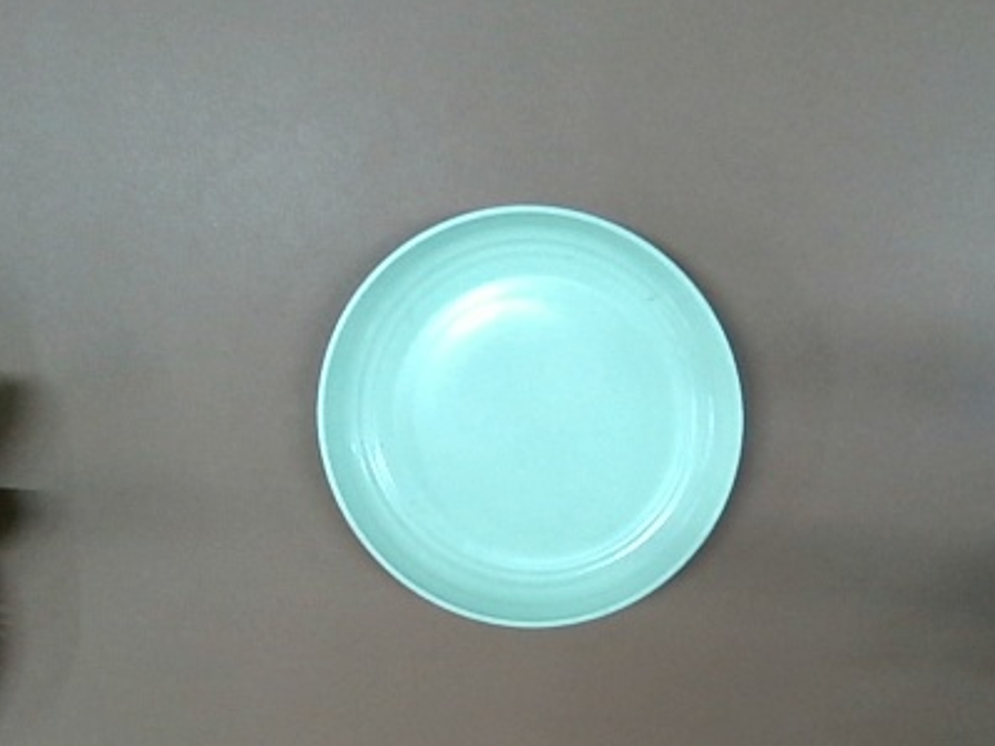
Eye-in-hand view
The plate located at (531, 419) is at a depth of 471 mm.
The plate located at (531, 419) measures 201 mm across.
